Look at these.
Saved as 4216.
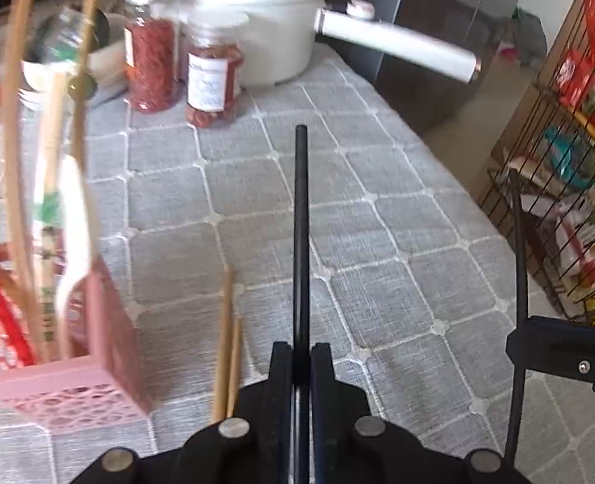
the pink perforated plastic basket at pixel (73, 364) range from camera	117 millimetres.
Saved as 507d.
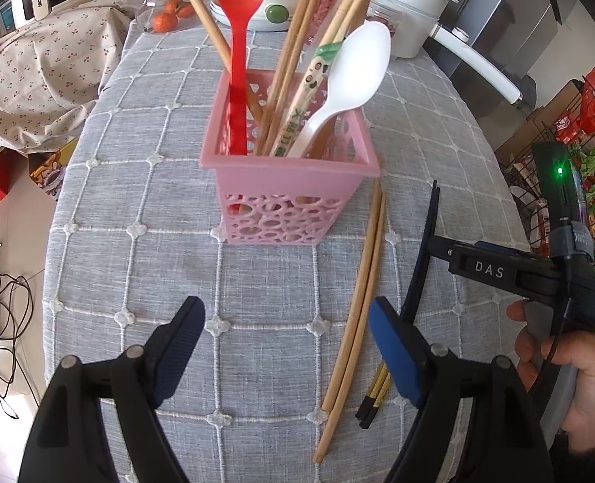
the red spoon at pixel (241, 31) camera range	92 millimetres.
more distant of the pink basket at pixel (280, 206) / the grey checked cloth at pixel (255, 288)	The grey checked cloth.
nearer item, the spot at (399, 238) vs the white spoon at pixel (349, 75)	The white spoon at pixel (349, 75).
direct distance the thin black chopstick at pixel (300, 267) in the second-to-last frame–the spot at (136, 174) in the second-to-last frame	245 millimetres.
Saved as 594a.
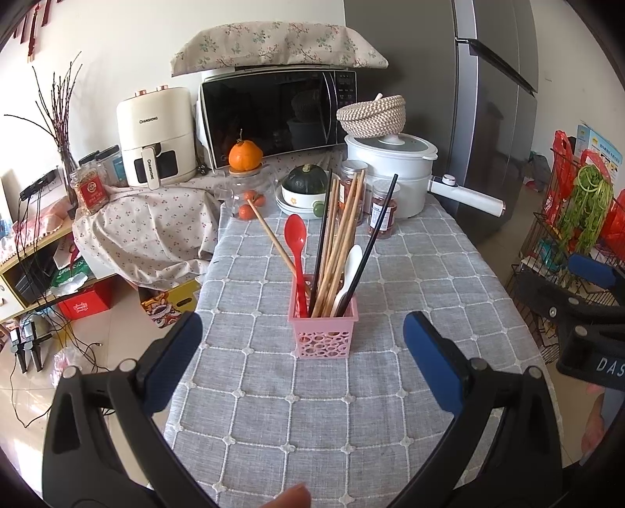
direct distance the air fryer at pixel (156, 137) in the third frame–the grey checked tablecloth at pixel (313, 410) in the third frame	686 millimetres.
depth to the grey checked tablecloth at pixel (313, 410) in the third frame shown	246 millimetres.
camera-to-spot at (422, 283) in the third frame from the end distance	293 millimetres.
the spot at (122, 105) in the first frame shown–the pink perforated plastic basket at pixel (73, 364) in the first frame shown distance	358 millimetres.
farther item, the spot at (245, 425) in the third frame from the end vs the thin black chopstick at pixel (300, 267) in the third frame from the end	The thin black chopstick at pixel (300, 267) in the third frame from the end.
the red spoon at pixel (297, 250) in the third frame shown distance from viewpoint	290 millimetres.
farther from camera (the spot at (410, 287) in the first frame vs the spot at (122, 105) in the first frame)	The spot at (122, 105) in the first frame.
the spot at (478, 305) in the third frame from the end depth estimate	286 millimetres.
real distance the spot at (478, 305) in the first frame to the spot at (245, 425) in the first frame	267 millimetres.
